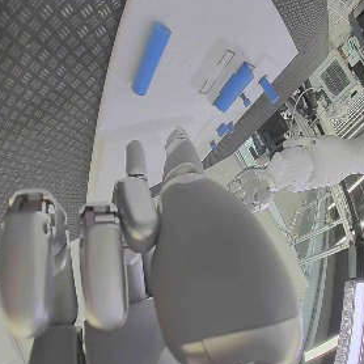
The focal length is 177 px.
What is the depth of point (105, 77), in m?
0.131
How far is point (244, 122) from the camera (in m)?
0.480
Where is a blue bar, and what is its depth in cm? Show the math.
Pixel: (151, 58)
Opposite edges: (138, 94), (163, 24)
Size in pixels = √((163 - 138)² + (94 - 24)²) = 74 px
True size ≈ 4.8 cm
Depth = focal length · true size / size in pixels = 177 · 4.8 / 74 = 11.5 cm
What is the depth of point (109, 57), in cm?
11.7
